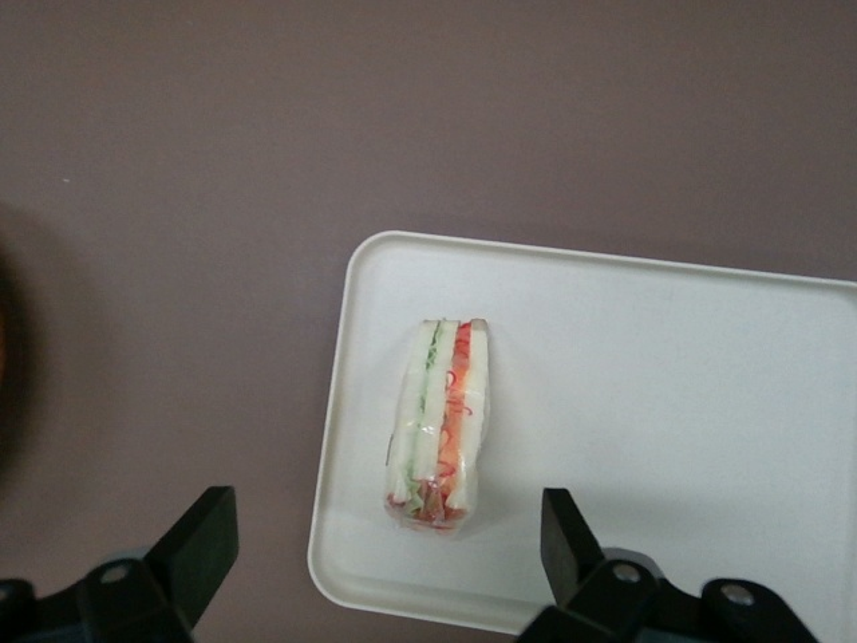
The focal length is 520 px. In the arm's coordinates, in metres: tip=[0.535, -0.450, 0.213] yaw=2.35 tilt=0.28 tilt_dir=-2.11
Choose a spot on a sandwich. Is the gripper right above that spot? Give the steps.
Sandwich: pixel (439, 425)
Spot straight below the gripper: (429, 442)
Offset right in the picture ≈ 0.006 m
Offset up in the picture ≈ 0.009 m
Picture right, in the arm's axes = (cos(yaw), sin(yaw)) = (cos(2.35), sin(2.35)) = (-0.703, 0.711)
Picture up, in the arm's axes = (-sin(yaw), cos(yaw)) = (-0.711, -0.703)
Move = offset right · picture right + offset up · picture up = 0.006 · (-0.703, 0.711) + 0.009 · (-0.711, -0.703) = (-0.011, -0.002) m
New position = tip + move = (0.535, -0.450) + (-0.011, -0.002) = (0.524, -0.452) m
Length of the move = √((-0.011)² + (-0.002)²) = 0.011 m
Lined up (within 0.02 m)? 0.011 < 0.02, so yes
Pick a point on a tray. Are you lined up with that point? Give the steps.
Tray: pixel (668, 402)
Spot straight below the gripper: (429, 442)
Offset right in the picture ≈ 0.161 m
Offset up in the picture ≈ 0.019 m
Picture right, in the arm's axes = (cos(yaw), sin(yaw)) = (cos(2.35), sin(2.35)) = (-0.703, 0.711)
Picture up, in the arm's axes = (-sin(yaw), cos(yaw)) = (-0.711, -0.703)
Move = offset right · picture right + offset up · picture up = 0.161 · (-0.703, 0.711) + 0.019 · (-0.711, -0.703) = (-0.127, 0.101) m
New position = tip + move = (0.535, -0.450) + (-0.127, 0.101) = (0.408, -0.349) m
Length of the move = √((-0.127)² + 0.101²) = 0.162 m
Lined up (within 0.02 m)? 0.162 ≥ 0.02, so no
